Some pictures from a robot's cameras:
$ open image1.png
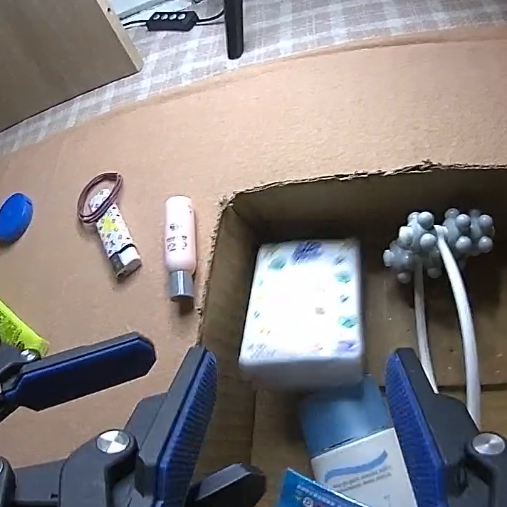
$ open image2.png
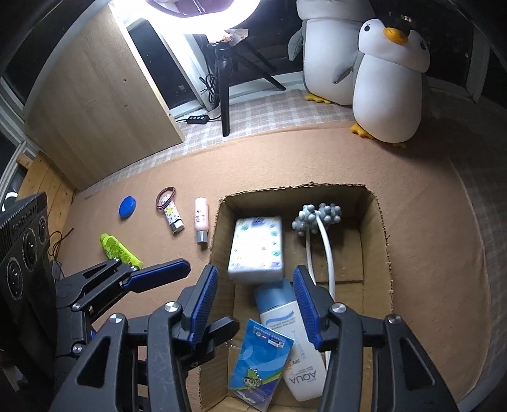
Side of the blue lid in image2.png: left.
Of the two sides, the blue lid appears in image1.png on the left.
